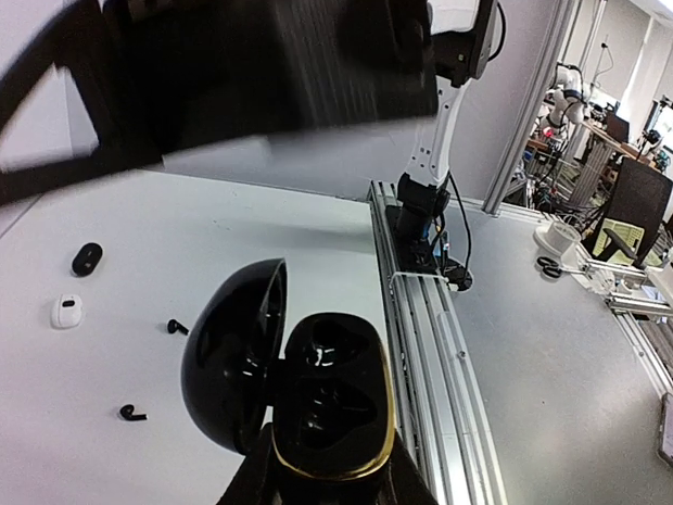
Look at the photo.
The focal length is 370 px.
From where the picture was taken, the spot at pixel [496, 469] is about 35.6 cm away.
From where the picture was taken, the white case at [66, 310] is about 39.8 cm away.
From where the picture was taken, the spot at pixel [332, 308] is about 53.6 cm away.
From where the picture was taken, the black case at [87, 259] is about 47.9 cm away.
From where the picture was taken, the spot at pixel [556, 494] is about 33.4 cm away.
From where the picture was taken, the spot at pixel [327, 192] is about 83.9 cm away.
